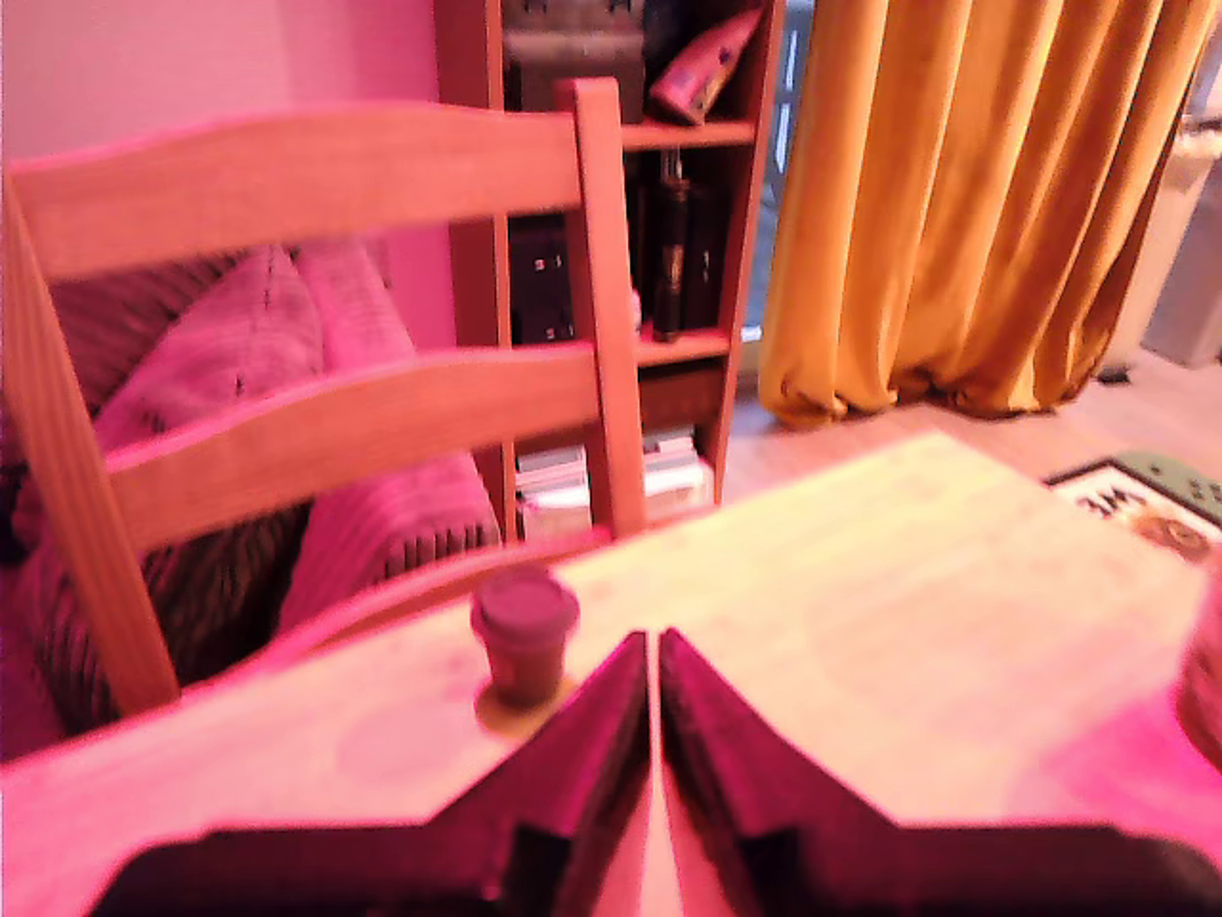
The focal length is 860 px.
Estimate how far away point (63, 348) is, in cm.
37.2
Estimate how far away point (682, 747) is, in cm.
9.6
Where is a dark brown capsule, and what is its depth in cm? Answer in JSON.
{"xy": [526, 631], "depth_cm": 27.6}
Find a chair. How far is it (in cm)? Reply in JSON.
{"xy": [340, 404], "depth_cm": 45.7}
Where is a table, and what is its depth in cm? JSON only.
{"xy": [919, 631], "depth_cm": 34.1}
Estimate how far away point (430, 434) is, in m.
0.492
